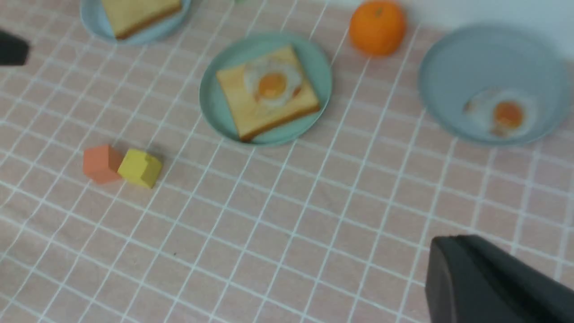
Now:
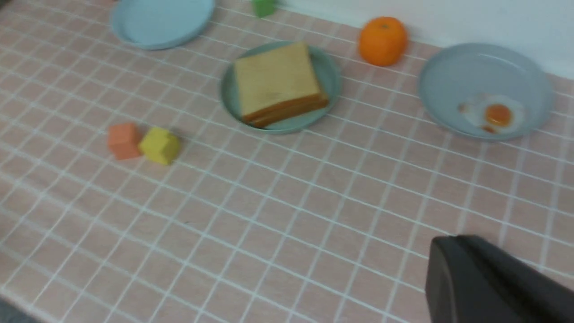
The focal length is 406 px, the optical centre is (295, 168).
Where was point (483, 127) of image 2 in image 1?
[492, 130]
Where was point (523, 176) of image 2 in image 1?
[535, 188]
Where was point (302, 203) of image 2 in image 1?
[295, 227]
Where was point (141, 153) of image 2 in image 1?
[122, 177]
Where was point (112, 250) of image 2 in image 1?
[100, 288]
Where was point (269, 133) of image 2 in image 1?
[257, 147]
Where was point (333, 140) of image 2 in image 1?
[327, 151]
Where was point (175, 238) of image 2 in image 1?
[164, 273]
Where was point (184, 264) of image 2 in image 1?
[174, 300]
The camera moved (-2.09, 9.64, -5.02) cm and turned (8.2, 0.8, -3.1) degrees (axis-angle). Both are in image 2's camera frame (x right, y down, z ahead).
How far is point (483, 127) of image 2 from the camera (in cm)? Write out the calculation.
Match in image 1: (492, 130)
Lens distortion: small
Corrected for the turn = (492, 130) rotated by (-8.2, -0.8, 3.1) degrees = (485, 199)
Parallax in y = 199 − 127 = 72 px
Pixels from centre = 199 − 168 = 31 px
Depth = (focal length × move down − pixels from centre × move ahead) / parallax = (406 × 9.64 − 31 × (-5.02)) / 72 = (3913.84 − (-155.62)) / 72 = 4069.46 / 72 = 56.5 cm
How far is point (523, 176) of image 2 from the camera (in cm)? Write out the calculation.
Match in image 1: (535, 188)
Lens distortion: small
Corrected for the turn = (535, 188) rotated by (-8.2, -0.8, 3.1) degrees = (529, 260)
Parallax in y = 260 − 176 = 84 px
Pixels from centre = 260 − 168 = 92 px
Depth = (focal length × move down − pixels from centre × move ahead) / parallax = (406 × 9.64 − 92 × (-5.02)) / 84 = (3913.84 − (-461.84)) / 84 = 4375.68 / 84 = 52.1 cm
